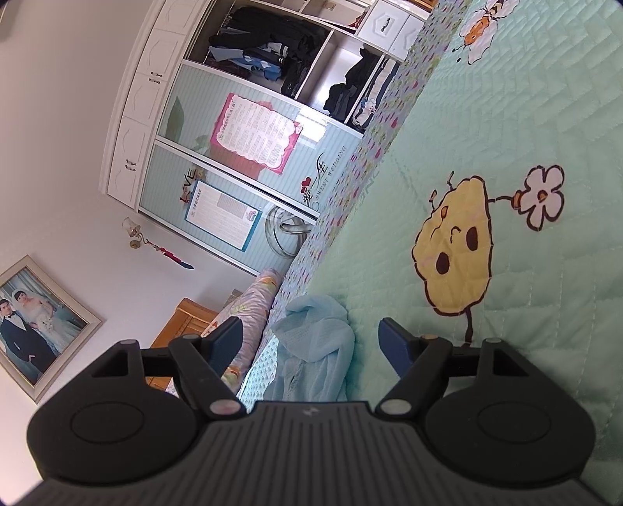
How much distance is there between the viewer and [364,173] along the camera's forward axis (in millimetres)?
634

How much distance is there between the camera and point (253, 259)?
255.5 cm

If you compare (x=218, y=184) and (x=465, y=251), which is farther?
(x=218, y=184)

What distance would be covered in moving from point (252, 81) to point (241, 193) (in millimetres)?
922

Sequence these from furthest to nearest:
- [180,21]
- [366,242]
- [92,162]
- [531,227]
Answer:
[92,162] → [180,21] → [366,242] → [531,227]

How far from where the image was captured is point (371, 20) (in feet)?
5.026

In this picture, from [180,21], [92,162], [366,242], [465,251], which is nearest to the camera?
[465,251]

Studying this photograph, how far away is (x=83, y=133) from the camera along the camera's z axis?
1.763m

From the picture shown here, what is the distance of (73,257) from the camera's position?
164.2cm

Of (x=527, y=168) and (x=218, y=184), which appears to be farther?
(x=218, y=184)

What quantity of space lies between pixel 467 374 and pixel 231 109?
230.7 cm

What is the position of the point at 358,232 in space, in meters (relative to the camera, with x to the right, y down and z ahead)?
(0.062, -0.025, 0.393)

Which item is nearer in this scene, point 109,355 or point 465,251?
point 109,355

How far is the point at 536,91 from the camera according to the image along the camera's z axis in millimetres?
105

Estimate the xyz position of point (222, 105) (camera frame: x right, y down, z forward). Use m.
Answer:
(-0.703, -1.126, 1.965)

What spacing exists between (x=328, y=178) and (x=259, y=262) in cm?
97.2

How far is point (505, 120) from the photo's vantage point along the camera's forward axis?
131 mm

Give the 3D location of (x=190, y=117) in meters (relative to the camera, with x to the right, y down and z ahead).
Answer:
(-0.990, -1.080, 2.028)

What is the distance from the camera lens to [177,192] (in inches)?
92.27

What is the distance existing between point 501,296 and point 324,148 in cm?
209.7

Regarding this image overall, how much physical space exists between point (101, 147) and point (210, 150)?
1.218 metres

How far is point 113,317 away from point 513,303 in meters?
2.049

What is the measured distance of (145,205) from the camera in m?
2.448
